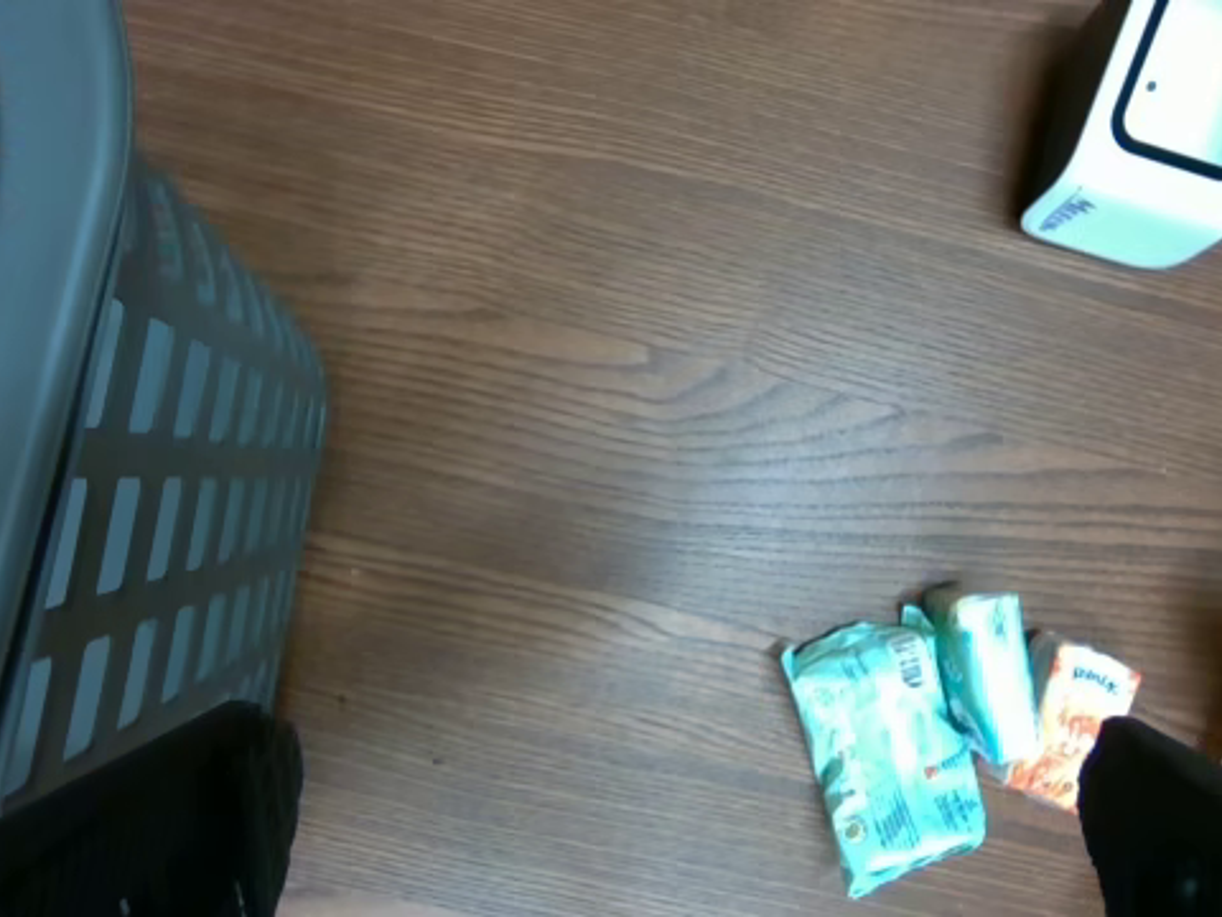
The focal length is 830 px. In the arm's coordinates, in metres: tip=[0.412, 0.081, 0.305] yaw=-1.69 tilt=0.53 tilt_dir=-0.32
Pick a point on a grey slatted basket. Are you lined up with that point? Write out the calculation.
Grey slatted basket: pixel (136, 317)
Going straight down, the gripper lands at: (604, 566)
Offset right in the picture ≈ -0.105 m
Offset up in the picture ≈ 0.067 m
Picture right, in the arm's axes = (cos(yaw), sin(yaw)) = (cos(-1.69), sin(-1.69)) = (-0.119, -0.993)
Picture up, in the arm's axes = (-sin(yaw), cos(yaw)) = (0.993, -0.119)
Move = offset right × picture right + offset up × picture up = -0.105 × (-0.119, -0.993) + 0.067 × (0.993, -0.119) = (0.079, 0.096) m
Target = tip + move = (0.412, 0.081) + (0.079, 0.096) = (0.491, 0.177) m
Length of the move = √(0.079² + 0.096²) = 0.124 m
Lined up (within 0.02 m)? 0.124 ≥ 0.02, so no
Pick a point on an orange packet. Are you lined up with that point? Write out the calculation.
Orange packet: pixel (1088, 683)
Going straight down, the gripper lands at: (604, 566)
Offset right in the picture ≈ 0.231 m
Offset up in the picture ≈ -0.053 m
Picture right, in the arm's axes = (cos(yaw), sin(yaw)) = (cos(-1.69), sin(-1.69)) = (-0.119, -0.993)
Picture up, in the arm's axes = (-sin(yaw), cos(yaw)) = (0.993, -0.119)
Move = offset right × picture right + offset up × picture up = 0.231 × (-0.119, -0.993) + (-0.053) × (0.993, -0.119) = (-0.080, -0.223) m
Target = tip + move = (0.412, 0.081) + (-0.080, -0.223) = (0.332, -0.142) m
Length of the move = √((-0.080)² + (-0.223)²) = 0.237 m
Lined up (within 0.02 m)? 0.237 ≥ 0.02, so no
